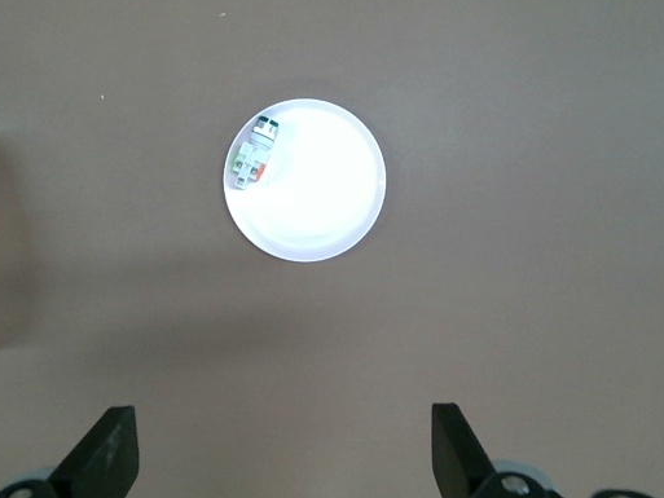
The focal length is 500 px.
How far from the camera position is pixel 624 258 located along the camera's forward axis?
61.0 cm

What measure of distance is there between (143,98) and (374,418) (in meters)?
0.470

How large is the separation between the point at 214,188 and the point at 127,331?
0.665 ft

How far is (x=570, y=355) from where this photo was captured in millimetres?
623

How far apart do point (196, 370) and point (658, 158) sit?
23.88 inches

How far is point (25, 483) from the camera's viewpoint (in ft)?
0.356

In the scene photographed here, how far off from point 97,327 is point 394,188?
0.391 m

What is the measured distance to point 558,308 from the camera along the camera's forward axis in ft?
2.017

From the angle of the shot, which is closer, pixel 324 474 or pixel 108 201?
pixel 108 201

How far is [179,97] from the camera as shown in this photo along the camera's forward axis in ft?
1.848

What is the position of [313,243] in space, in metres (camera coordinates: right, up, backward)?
(-0.022, 0.006, -0.588)

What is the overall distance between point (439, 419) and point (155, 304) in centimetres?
50.9

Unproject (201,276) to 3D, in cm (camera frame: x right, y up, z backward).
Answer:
(-15.5, -3.2, -59.1)

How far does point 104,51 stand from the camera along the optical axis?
0.552 meters

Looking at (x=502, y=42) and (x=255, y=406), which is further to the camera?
(x=255, y=406)

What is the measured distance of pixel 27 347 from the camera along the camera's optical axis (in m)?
0.593

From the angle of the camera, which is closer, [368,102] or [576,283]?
[368,102]

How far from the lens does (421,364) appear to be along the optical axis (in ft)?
2.022

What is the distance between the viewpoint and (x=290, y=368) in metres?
0.610

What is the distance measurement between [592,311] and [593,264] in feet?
0.188

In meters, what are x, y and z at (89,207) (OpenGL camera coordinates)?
(-0.284, 0.049, -0.575)
